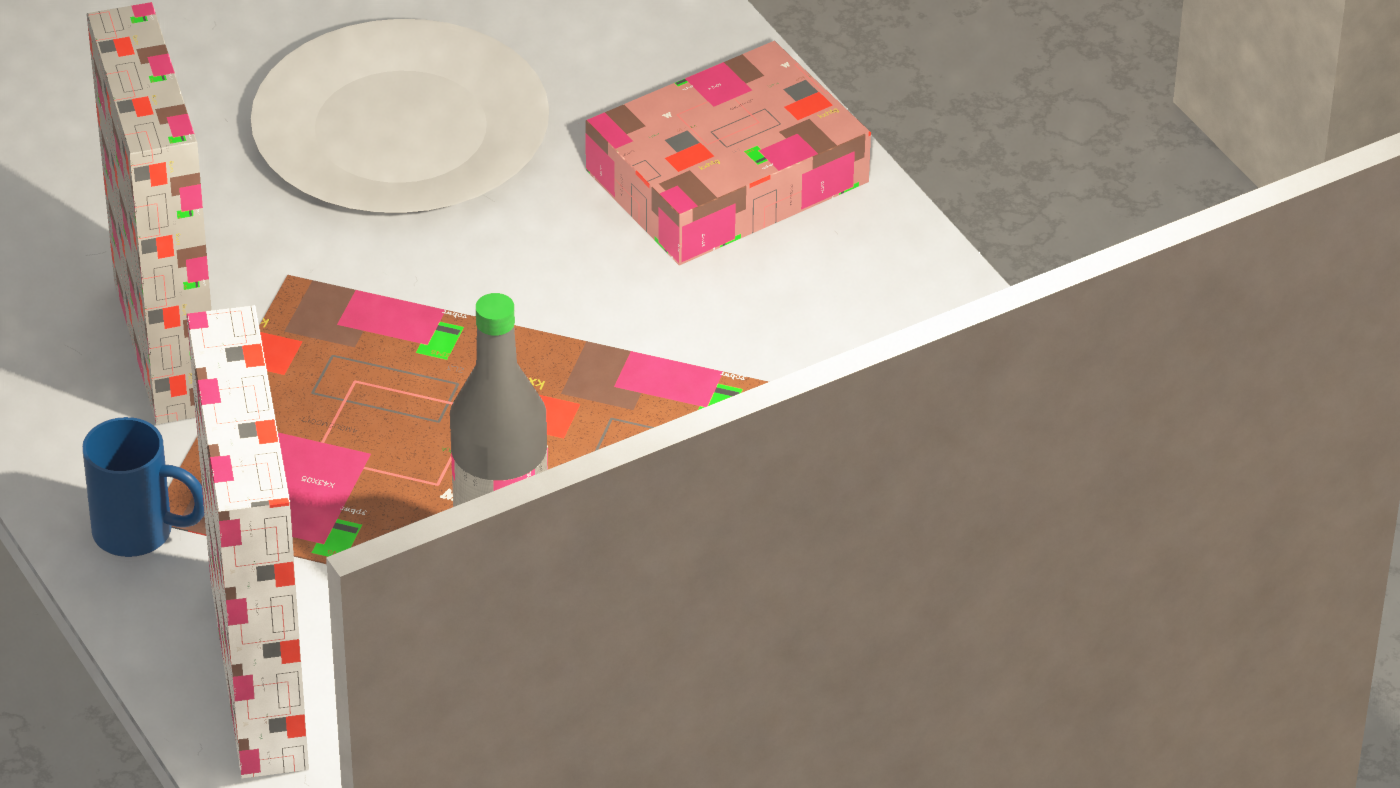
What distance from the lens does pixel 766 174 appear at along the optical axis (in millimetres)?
4168

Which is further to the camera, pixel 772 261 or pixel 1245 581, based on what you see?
pixel 772 261

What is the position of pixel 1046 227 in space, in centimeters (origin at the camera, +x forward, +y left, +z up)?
(540.3, -38.9, 18.7)

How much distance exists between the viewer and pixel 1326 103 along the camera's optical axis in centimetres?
524.9

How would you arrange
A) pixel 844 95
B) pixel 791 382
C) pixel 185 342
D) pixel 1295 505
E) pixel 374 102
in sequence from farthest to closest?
pixel 844 95, pixel 374 102, pixel 185 342, pixel 1295 505, pixel 791 382

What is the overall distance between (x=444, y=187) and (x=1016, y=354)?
999 mm

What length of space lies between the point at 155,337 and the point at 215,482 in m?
0.42

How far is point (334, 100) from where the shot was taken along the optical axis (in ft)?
14.17

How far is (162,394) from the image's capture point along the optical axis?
399.8 cm

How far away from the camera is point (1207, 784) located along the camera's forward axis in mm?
3819

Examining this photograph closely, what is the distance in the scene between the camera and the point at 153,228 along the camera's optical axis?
387.2 centimetres

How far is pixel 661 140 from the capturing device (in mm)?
4199

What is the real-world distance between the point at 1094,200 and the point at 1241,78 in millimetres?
215

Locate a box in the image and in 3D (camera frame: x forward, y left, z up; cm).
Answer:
[150,200], at (385.1, 44.0, 15.5)

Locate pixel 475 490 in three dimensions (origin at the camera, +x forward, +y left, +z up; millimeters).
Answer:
(3777, 176, -76)

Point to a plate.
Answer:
(400, 115)

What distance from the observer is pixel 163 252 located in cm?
389.2

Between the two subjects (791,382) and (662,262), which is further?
(662,262)

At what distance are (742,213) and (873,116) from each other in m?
1.38
